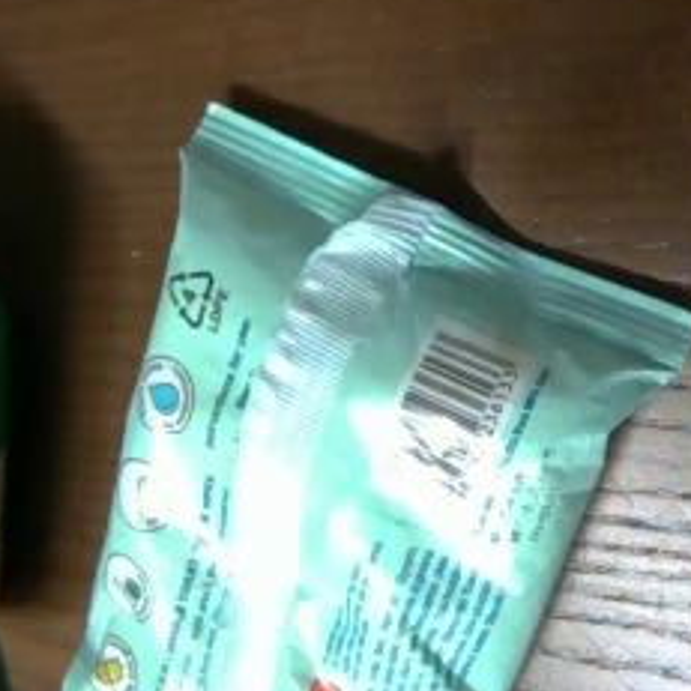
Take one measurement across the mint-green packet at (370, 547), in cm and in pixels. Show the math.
Real size ≈ 7.5 cm
Edges: (125, 441), (539, 621)
Size in pixels = √((539 - 125)² + (621 - 441)²) = 451 px
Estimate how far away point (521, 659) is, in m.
0.16
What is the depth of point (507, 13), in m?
0.14
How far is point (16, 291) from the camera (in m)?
0.19
